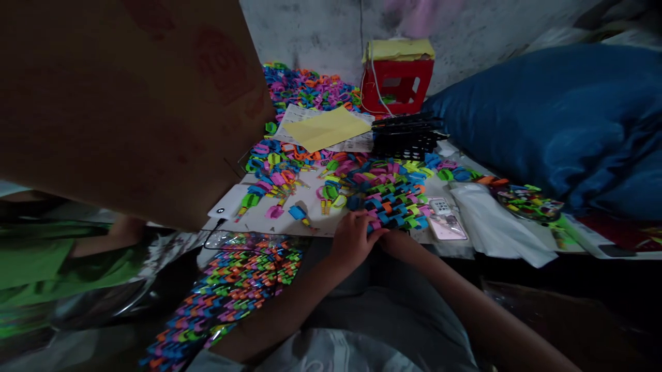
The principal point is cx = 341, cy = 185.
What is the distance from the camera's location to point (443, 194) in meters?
0.510

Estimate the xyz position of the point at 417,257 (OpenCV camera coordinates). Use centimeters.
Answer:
(12.9, 16.3, 27.6)

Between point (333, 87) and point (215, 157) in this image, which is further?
point (333, 87)

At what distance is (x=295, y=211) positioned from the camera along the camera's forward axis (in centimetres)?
44.6

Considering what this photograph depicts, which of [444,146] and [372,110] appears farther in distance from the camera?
[372,110]

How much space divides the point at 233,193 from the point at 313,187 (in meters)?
0.240

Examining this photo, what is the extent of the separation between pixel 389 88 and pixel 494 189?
100.9cm

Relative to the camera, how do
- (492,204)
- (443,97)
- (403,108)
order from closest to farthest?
(492,204), (443,97), (403,108)

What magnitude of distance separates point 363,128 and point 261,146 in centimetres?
42.0

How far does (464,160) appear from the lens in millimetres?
647

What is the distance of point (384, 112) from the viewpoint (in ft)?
2.585

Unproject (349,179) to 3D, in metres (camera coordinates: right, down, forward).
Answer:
(0.027, -0.024, 0.525)

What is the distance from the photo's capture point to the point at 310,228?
1.433ft

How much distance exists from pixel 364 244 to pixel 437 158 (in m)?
0.540

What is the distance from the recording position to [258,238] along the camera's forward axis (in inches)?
27.83

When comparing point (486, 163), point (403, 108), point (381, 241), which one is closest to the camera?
point (381, 241)

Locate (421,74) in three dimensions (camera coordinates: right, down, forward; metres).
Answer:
(0.324, -0.599, 0.658)

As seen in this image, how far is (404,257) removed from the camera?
29.6cm

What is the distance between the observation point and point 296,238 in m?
0.716

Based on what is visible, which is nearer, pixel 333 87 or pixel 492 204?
pixel 492 204

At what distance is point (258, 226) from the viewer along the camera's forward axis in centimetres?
44.4

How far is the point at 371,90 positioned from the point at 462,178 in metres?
0.621

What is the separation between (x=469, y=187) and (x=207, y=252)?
1.102m
